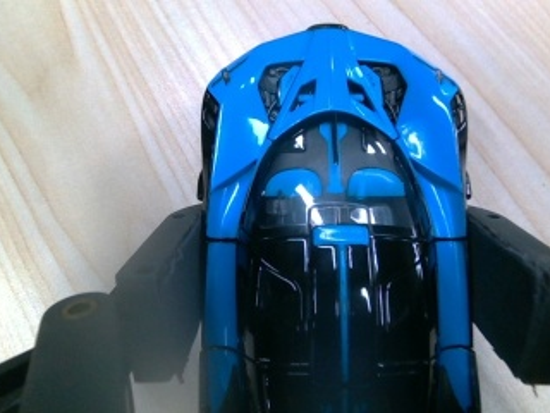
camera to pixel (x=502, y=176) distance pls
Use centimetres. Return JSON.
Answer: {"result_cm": 11.6}
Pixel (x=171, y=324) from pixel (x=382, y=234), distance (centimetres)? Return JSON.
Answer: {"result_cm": 4.4}
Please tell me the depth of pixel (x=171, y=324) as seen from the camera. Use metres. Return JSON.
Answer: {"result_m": 0.069}
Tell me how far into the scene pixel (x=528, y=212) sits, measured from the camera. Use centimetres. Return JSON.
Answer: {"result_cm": 11.2}
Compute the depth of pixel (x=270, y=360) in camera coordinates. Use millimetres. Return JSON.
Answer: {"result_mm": 74}
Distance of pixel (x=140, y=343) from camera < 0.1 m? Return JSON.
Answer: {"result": true}
